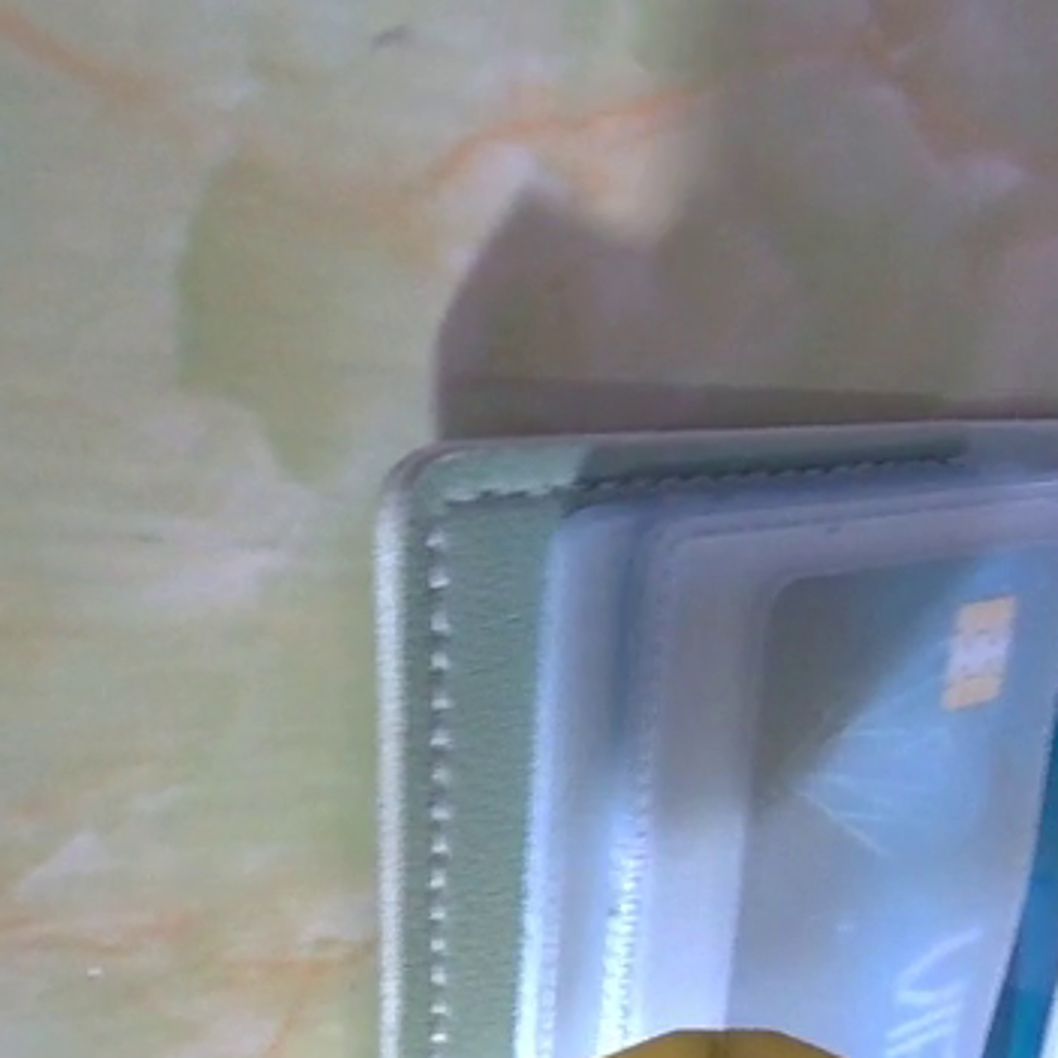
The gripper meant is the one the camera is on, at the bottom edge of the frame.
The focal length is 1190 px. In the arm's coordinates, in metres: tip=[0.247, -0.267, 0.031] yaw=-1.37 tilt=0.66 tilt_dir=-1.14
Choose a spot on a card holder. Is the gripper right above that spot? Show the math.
Card holder: at (465, 773)
Spot straight below the gripper: (650, 959)
Error right in the picture ≈ -0.013 m
Error up in the picture ≈ 0.019 m
Picture right, in the arm's axes = (cos(yaw), sin(yaw)) = (cos(-1.37), sin(-1.37)) = (0.199, -0.980)
Picture up, in the arm's axes = (-sin(yaw), cos(yaw)) = (0.980, 0.199)
Move = error right × picture right + error up × picture up = -0.013 × (0.199, -0.980) + 0.019 × (0.980, 0.199) = (0.016, 0.017) m
New position = tip + move = (0.247, -0.267) + (0.016, 0.017) = (0.263, -0.250) m
Distance to move = √(0.016² + 0.017²) = 0.023 m
Lined up (within 0.02 m)? 0.023 ≥ 0.02, so no
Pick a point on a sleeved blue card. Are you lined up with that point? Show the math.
Sleeved blue card: at (902, 803)
Spot straight below the gripper: (650, 959)
Error right in the picture ≈ 0.028 m
Error up in the picture ≈ 0.007 m
Picture right, in the arm's axes = (cos(yaw), sin(yaw)) = (cos(-1.37), sin(-1.37)) = (0.199, -0.980)
Picture up, in the arm's axes = (-sin(yaw), cos(yaw)) = (0.980, 0.199)
Move = error right × picture right + error up × picture up = 0.028 × (0.199, -0.980) + 0.007 × (0.980, 0.199) = (0.012, -0.026) m
New position = tip + move = (0.247, -0.267) + (0.012, -0.026) = (0.259, -0.293) m
Distance to move = √(0.012² + (-0.026)²) = 0.029 m
Lined up (within 0.02 m)? 0.029 ≥ 0.02, so no
